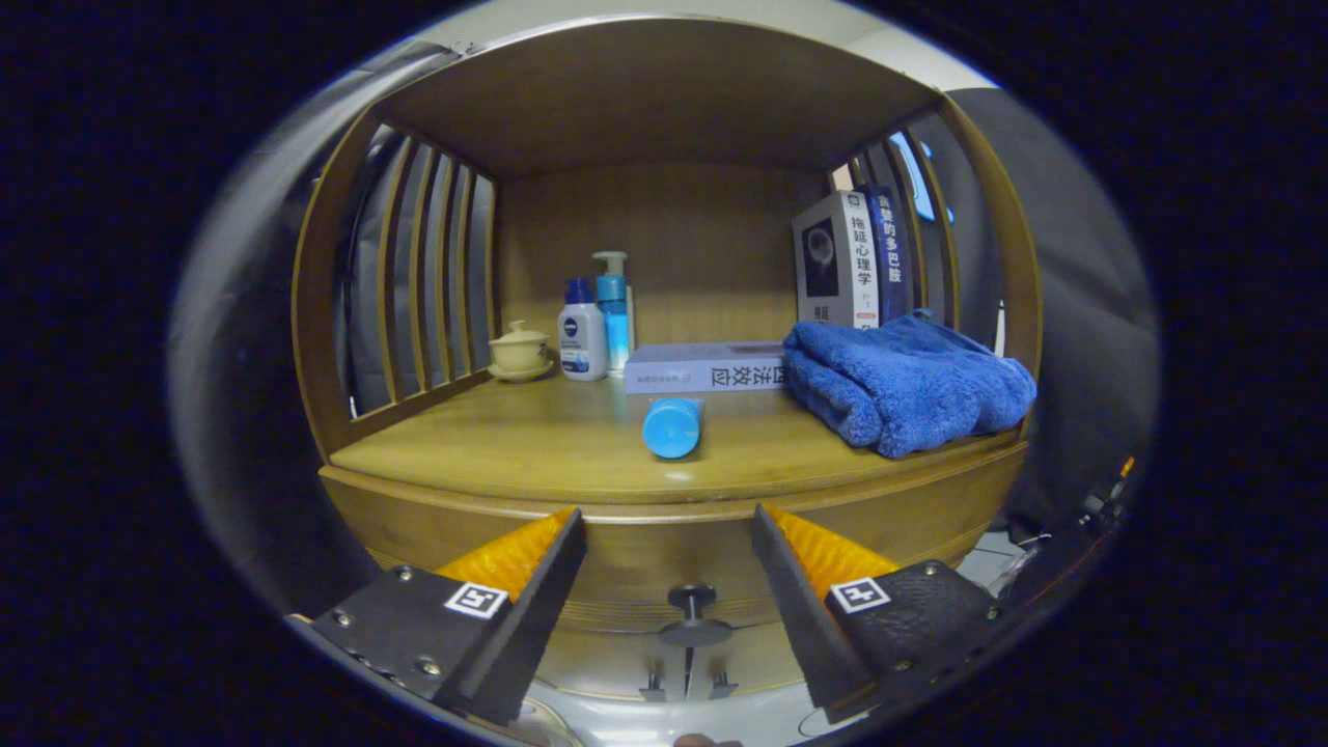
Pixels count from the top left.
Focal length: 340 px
Prompt: How wide should I open the fingers to get around the blue cylinder (cm)? Number only.
Response: 3.1

Prompt: Which one is closer to the lens, the blue pump bottle or the blue cylinder, in this image?
Response: blue cylinder

Prompt: Let me check the distance from the blue pump bottle at pixel (613,309) to the blue cylinder at pixel (672,427). Report lengths in cm. Number only.
Response: 27.1

Prompt: Calculate the distance from the saucer at pixel (521,376) to the countertop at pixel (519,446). Report lengths in cm. Number only.
Response: 21.3

Prompt: what depth is the folded blue towel at
Report lengths in cm. Number only.
Response: 15.4

